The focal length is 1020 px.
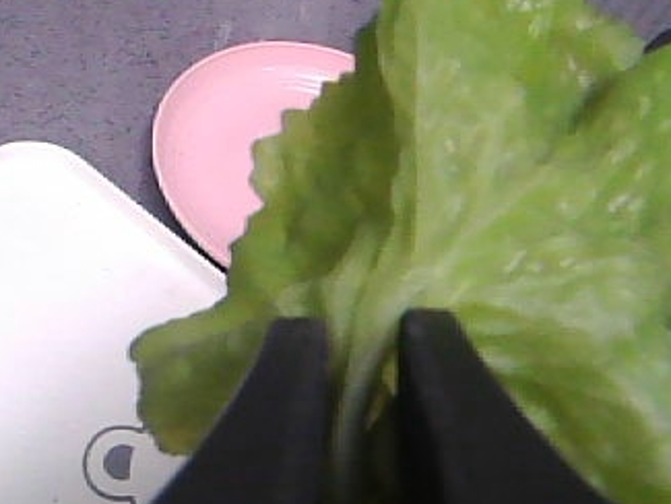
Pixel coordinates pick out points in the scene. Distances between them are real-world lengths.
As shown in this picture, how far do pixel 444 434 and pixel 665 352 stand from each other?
0.184 ft

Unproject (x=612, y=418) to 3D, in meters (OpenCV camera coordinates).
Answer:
(0.035, 0.021, 0.133)

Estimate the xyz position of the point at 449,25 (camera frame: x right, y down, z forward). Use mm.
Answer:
(16, -31, 139)

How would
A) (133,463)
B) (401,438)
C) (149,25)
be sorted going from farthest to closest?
(149,25) > (133,463) > (401,438)

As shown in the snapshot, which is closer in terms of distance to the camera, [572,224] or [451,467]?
[451,467]

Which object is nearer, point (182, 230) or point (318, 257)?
point (318, 257)

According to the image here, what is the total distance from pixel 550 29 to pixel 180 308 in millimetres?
405

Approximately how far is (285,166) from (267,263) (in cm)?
1.5

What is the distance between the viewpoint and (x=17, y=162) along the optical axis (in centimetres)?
56.1

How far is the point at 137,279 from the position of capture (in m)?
0.543

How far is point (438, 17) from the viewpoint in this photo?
139mm

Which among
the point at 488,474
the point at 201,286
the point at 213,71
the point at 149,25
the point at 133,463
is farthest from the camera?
the point at 149,25

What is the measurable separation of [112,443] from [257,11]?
34.0 cm

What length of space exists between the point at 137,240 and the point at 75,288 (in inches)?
1.67

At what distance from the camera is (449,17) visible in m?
0.140

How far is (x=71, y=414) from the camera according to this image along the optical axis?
0.497m

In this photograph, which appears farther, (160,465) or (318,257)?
(160,465)

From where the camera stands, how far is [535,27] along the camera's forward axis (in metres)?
0.154

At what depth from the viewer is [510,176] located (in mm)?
136

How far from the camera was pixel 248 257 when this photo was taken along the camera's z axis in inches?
5.73

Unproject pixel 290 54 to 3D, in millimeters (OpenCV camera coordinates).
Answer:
(-30, -128, 655)

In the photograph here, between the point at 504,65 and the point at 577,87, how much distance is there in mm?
19

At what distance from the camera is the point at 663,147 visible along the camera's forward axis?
5.91 inches
